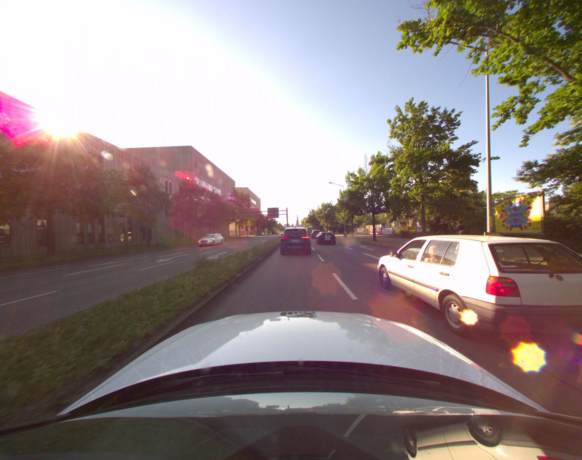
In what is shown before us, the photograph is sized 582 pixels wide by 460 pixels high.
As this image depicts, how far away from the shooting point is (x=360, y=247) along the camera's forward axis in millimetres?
18899

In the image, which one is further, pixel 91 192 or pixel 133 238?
pixel 133 238

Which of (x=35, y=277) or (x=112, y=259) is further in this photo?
(x=112, y=259)

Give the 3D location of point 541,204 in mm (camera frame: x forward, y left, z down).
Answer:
(14082, -15948, -1509)

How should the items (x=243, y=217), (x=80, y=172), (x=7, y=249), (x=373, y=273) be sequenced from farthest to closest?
(x=243, y=217), (x=7, y=249), (x=80, y=172), (x=373, y=273)

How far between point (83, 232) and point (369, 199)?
32.1m

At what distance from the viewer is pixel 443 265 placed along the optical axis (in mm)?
3833

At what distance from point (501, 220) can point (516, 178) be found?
4.88m

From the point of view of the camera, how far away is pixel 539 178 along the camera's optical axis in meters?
12.2

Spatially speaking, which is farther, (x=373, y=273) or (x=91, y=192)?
(x=91, y=192)

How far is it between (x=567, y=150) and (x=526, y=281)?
16.0m

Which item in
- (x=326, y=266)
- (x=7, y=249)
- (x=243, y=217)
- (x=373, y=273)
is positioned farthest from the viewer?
(x=243, y=217)

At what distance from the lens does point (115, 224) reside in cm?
2876

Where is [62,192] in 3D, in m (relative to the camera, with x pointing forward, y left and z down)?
(15.14, 16.14, -2.48)

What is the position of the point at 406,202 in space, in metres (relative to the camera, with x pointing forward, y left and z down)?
(17.47, -8.96, -2.11)

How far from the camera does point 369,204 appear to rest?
24.0 metres

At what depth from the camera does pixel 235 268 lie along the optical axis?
23.8 feet

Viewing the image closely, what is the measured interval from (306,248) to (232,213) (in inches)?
1733

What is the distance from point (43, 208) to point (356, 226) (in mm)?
61979

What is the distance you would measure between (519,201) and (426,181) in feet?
23.8

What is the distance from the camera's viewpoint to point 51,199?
13.6 m

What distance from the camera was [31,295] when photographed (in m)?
5.87

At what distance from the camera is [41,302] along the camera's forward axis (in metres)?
4.99
